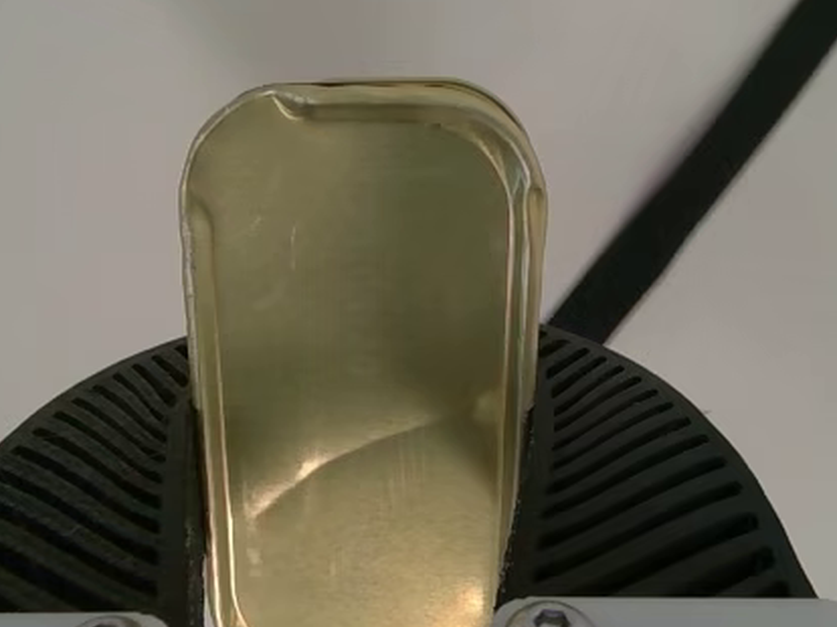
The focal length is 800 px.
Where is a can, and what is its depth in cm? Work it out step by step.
Pixel: (362, 229)
Opposite edges: (193, 387), (532, 387)
Size in pixels = 532 - 193 = 339 px
True size ~ 4.5 cm
Distance from the camera = focal length * true size / size in pixels = 800 * 4.5 / 339 = 10.6 cm
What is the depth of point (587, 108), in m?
0.283
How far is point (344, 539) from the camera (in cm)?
10.9
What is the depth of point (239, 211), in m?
0.099
